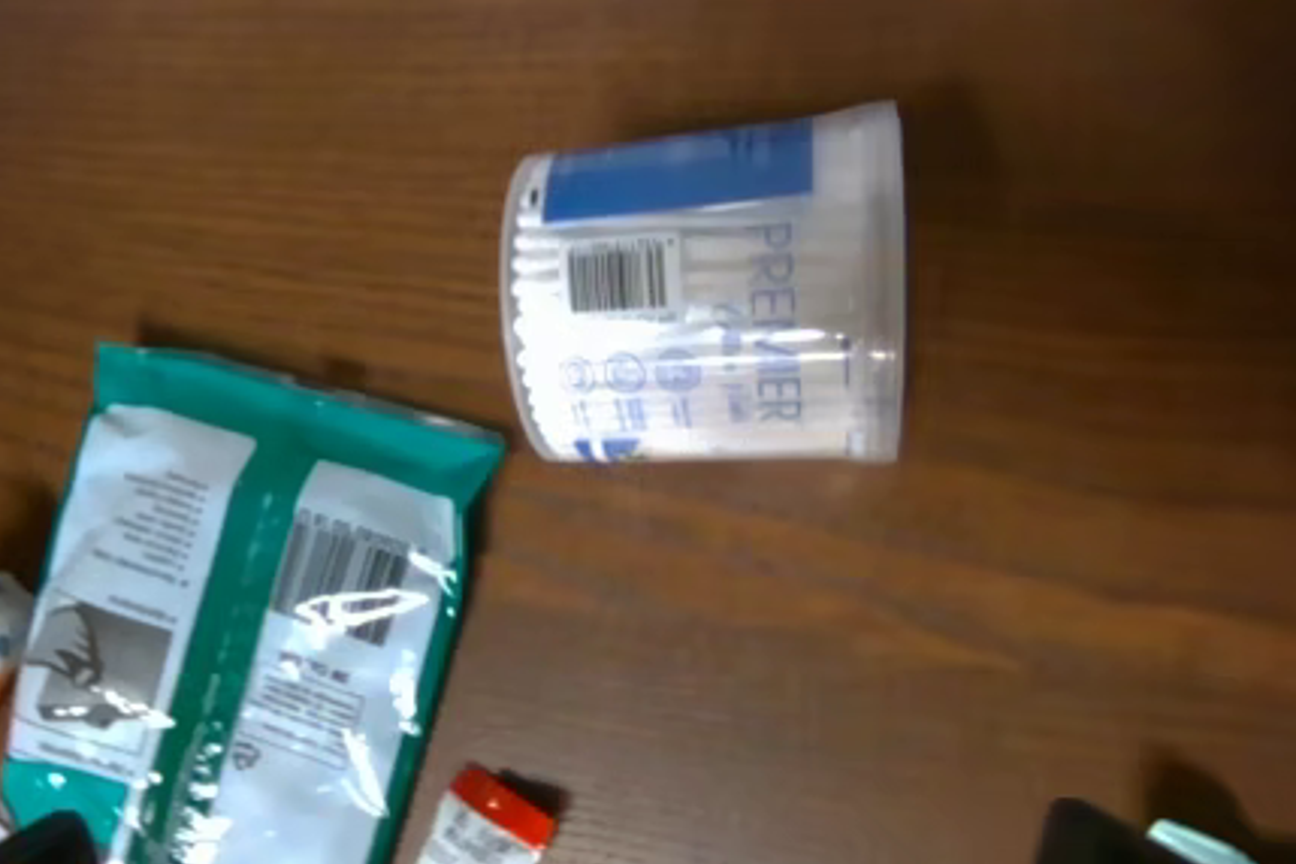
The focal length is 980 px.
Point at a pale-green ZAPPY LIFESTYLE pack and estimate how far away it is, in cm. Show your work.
Pixel: (252, 584)
Edges: (17, 688), (410, 786)
Size in pixels = √((410 − 17)² + (786 − 688)²) = 405 px
Physical size ≈ 12.3 cm
Depth = focal length × physical size / size in pixels = 980 × 12.3 / 405 = 29.8 cm
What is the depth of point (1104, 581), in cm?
24.3
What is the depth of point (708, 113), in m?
0.279
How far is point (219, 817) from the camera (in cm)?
28.6
